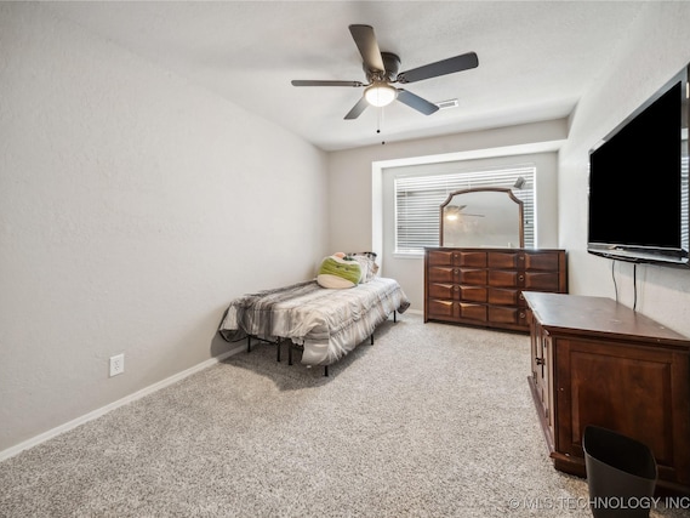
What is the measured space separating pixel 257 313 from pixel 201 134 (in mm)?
1640

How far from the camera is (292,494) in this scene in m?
1.26

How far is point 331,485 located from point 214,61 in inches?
109

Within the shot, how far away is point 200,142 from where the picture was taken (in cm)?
251

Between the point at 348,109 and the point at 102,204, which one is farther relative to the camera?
the point at 348,109

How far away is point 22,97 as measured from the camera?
60.3 inches

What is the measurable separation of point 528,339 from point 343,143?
330 cm

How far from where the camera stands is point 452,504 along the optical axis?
1.21 metres

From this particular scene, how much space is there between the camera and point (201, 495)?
125 centimetres

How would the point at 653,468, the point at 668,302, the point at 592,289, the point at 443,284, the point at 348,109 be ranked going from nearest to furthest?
the point at 653,468 < the point at 668,302 < the point at 592,289 < the point at 348,109 < the point at 443,284

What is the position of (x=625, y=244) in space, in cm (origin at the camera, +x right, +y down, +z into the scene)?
(148, -8, 156)

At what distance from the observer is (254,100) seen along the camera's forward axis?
276 cm

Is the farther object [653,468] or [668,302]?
[668,302]

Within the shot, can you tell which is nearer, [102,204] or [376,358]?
[102,204]

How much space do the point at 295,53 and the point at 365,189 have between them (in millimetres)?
2292

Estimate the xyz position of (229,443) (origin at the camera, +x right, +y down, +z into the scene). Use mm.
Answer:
(-628, 1003, 1580)

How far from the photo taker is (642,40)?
166 cm

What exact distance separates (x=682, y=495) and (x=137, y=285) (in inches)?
120

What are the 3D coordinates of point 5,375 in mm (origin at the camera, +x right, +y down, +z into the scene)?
(-1757, 601, 1488)

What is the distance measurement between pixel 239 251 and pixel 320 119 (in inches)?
66.3

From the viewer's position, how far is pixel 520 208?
3.68 meters

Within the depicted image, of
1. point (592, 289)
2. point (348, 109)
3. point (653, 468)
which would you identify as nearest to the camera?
point (653, 468)

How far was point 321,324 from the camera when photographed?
2229 mm
